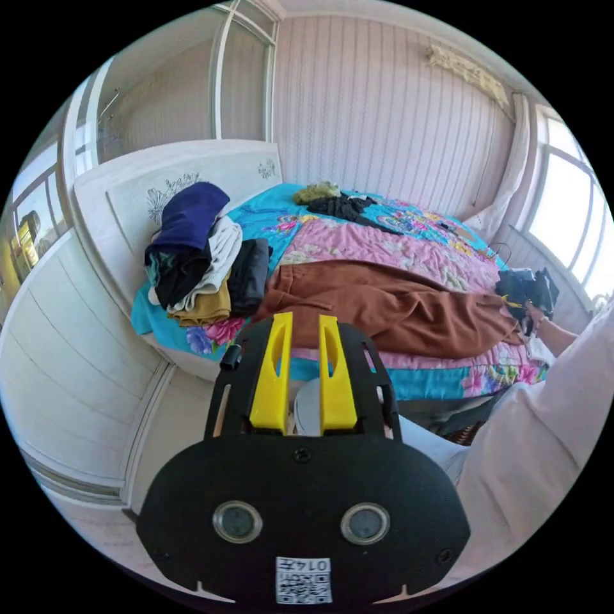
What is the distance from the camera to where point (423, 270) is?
2.693ft

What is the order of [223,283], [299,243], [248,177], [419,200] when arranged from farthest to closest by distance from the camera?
[419,200], [248,177], [299,243], [223,283]

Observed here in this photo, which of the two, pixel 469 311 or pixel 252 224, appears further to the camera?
pixel 252 224

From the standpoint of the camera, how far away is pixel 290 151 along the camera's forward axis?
1753mm

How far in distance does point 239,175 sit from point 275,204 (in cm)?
39.5

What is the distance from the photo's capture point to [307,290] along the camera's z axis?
62.5 centimetres

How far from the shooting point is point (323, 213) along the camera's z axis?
4.046ft

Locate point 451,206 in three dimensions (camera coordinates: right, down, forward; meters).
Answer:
(2.009, -1.512, 1.825)

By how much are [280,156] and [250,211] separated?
140.3 cm

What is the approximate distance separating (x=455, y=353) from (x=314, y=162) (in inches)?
98.86

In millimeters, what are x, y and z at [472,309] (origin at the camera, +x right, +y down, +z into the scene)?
(689, -14, 582)

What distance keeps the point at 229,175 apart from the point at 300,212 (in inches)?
24.25

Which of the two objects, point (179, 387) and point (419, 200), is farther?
point (419, 200)

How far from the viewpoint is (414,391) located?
473 millimetres

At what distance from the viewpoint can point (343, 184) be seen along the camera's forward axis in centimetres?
202.5

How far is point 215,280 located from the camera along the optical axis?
1.535ft

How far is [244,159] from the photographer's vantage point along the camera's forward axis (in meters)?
1.118

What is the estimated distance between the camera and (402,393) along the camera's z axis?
471 millimetres

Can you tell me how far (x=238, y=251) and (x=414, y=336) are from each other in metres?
0.663

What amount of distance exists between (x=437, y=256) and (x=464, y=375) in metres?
0.780

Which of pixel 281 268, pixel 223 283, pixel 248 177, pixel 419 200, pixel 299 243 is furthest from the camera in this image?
pixel 419 200

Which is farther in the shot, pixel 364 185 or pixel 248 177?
pixel 364 185

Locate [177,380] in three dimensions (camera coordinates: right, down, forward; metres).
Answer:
(-0.953, 0.487, 1.027)
